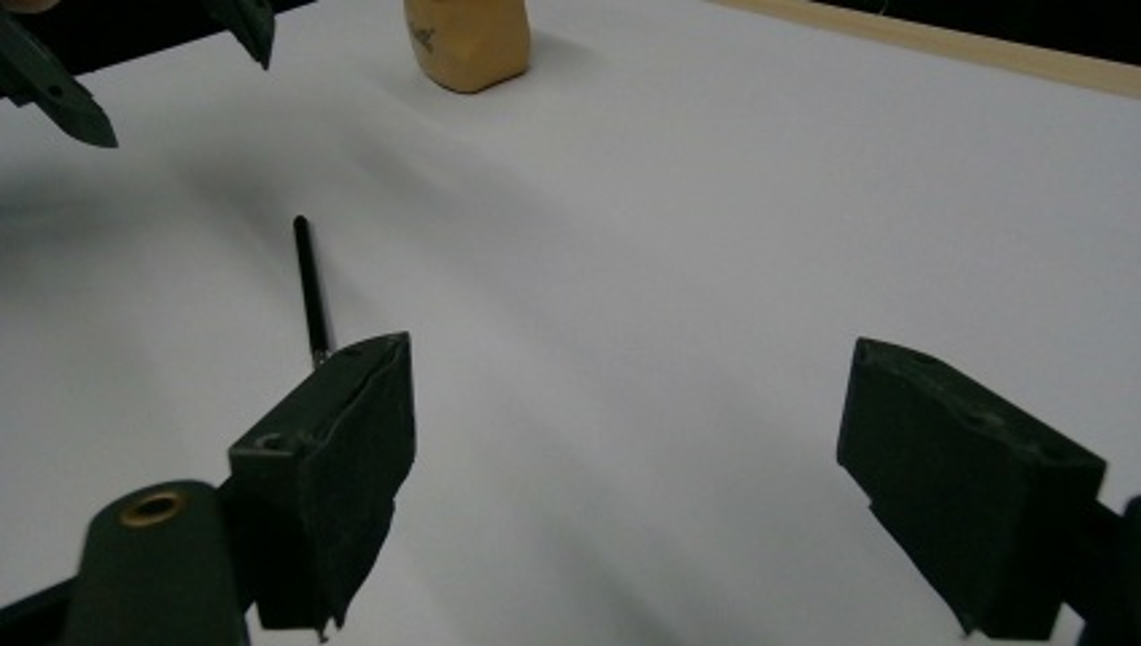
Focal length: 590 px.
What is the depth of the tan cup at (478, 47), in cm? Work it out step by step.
True size ≈ 7.4 cm
Edge pixels: (413, 47), (528, 47)
Size in pixels = 528 − 413 = 115 px
Depth = focal length × true size / size in pixels = 590 × 7.4 / 115 = 38.0 cm
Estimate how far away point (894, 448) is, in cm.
8.6
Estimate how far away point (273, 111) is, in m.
0.392
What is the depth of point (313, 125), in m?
0.370
